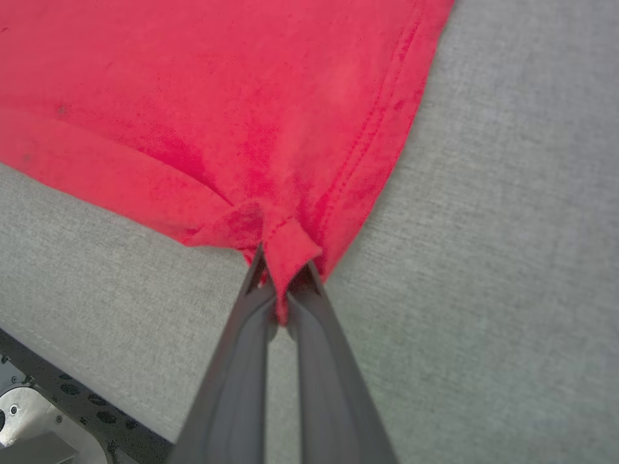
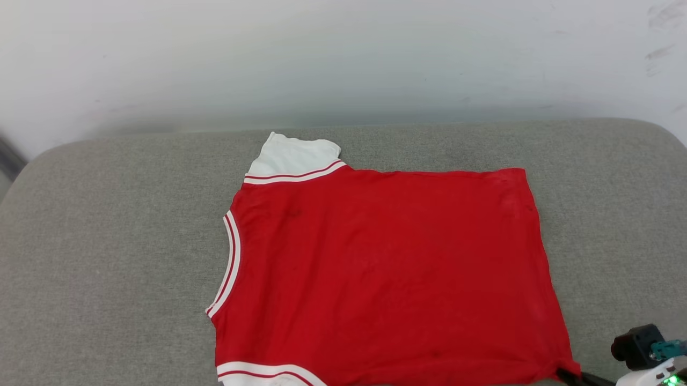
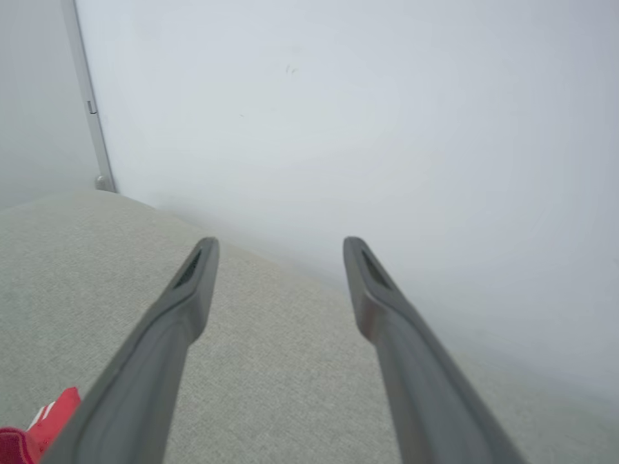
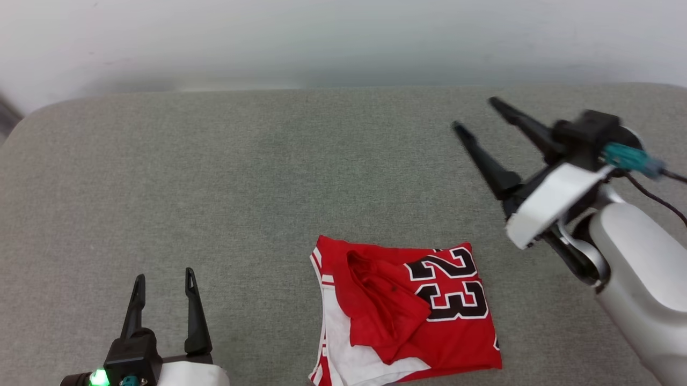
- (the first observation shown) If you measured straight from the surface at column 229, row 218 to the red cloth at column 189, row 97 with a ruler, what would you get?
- About 69 millimetres apart.
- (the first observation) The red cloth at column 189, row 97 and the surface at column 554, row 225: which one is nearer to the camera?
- Closer: the surface at column 554, row 225
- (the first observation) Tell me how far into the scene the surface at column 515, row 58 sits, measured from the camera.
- The camera is 140 millimetres from the surface at column 515, row 58.
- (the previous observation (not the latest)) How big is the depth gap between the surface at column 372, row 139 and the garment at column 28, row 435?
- Estimated 325 millimetres.
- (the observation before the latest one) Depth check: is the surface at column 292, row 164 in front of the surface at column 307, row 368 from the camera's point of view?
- No
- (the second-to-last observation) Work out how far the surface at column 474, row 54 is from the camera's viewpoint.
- It's roughly 393 millimetres from the lens.
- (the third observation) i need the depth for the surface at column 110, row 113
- About 829 millimetres.
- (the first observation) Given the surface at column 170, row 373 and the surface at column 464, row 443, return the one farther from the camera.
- I'd go with the surface at column 170, row 373.
